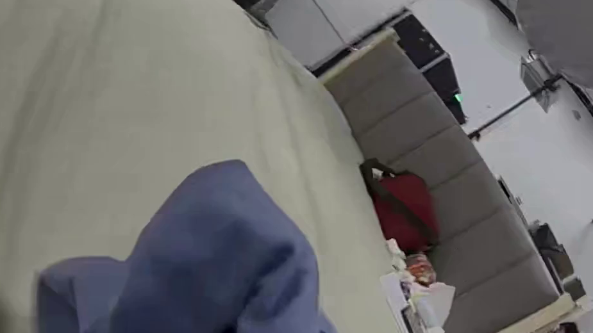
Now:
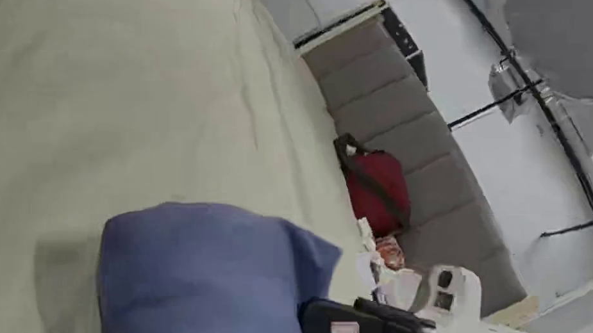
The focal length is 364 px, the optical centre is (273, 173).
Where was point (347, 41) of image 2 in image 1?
[365, 65]
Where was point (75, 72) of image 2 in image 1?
[100, 180]
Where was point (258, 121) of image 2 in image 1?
[270, 172]
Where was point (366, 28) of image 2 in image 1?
[381, 50]
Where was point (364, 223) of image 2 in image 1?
[393, 244]
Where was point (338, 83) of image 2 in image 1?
[360, 107]
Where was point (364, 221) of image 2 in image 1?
[393, 242]
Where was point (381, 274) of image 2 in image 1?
[411, 291]
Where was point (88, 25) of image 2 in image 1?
[106, 133]
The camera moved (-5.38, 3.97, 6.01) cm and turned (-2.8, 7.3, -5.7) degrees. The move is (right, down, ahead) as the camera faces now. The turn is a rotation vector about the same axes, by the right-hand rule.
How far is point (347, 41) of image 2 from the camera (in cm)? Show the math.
In image 1: (365, 65)
Lens distortion: too large to triangulate
Depth ≈ 132.9 cm
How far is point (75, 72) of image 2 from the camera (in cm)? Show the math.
In image 1: (100, 180)
Lens distortion: too large to triangulate
Depth ≈ 20.2 cm
